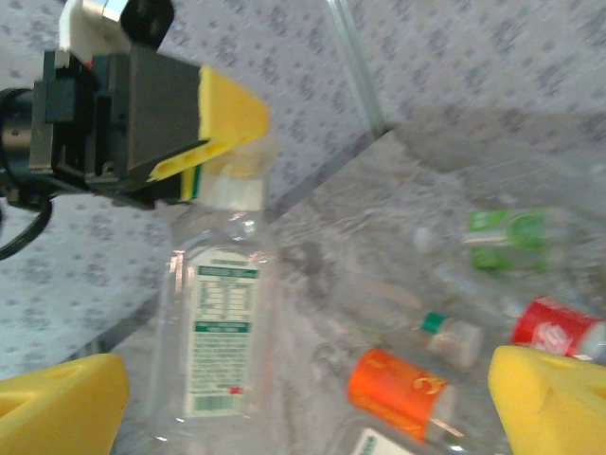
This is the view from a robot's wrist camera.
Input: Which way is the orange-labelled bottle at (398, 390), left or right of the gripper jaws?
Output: right
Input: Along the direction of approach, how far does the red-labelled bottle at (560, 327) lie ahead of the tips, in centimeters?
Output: 16.0 cm
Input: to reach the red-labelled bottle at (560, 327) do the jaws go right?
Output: yes
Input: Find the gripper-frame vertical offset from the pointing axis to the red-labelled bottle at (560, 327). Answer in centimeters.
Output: down 12.4 cm
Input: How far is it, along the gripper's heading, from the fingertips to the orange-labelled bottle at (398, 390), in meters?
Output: 0.153 m
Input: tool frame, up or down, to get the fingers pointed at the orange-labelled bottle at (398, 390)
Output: down
